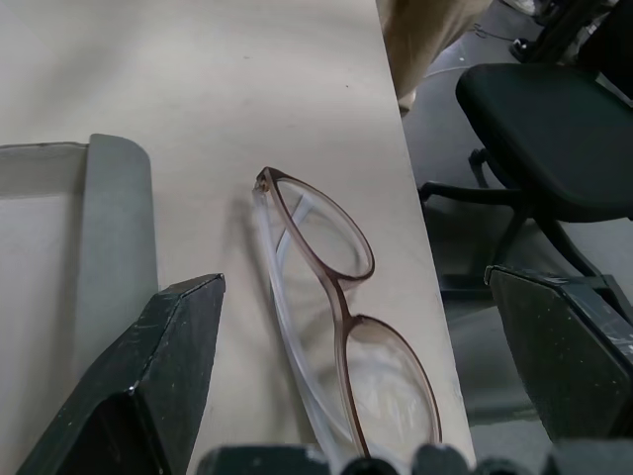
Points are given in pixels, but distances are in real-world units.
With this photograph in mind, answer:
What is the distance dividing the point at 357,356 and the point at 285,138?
0.378ft

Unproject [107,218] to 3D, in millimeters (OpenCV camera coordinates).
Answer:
(-72, -7, 134)

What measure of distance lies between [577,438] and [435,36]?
0.87 metres

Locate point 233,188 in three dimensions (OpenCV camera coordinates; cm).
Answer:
(-3.7, -2.3, 17.6)

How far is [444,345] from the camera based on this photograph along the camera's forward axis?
0.16 m

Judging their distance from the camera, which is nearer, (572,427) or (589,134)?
(572,427)

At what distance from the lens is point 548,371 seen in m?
0.08

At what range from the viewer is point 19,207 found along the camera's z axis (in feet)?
0.46

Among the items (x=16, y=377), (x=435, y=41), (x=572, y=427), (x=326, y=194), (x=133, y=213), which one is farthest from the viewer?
(x=435, y=41)

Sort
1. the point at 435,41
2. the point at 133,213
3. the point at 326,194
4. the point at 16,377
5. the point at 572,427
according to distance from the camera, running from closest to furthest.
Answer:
the point at 572,427 → the point at 16,377 → the point at 133,213 → the point at 326,194 → the point at 435,41

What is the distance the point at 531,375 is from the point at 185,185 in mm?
147

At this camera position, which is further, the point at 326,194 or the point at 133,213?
the point at 326,194

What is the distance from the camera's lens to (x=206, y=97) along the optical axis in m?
0.21

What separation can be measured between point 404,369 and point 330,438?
0.04 m

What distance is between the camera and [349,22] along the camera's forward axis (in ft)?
0.92

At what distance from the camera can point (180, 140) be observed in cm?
18.6

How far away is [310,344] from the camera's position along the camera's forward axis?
0.478ft

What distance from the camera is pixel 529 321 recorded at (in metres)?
0.09

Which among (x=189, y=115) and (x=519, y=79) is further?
(x=519, y=79)

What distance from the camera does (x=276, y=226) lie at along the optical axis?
17.0 centimetres

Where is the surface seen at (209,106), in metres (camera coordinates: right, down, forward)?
(-0.056, -0.069, 0.203)

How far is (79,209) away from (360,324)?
11.2 centimetres

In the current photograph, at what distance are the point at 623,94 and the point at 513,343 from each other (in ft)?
3.58
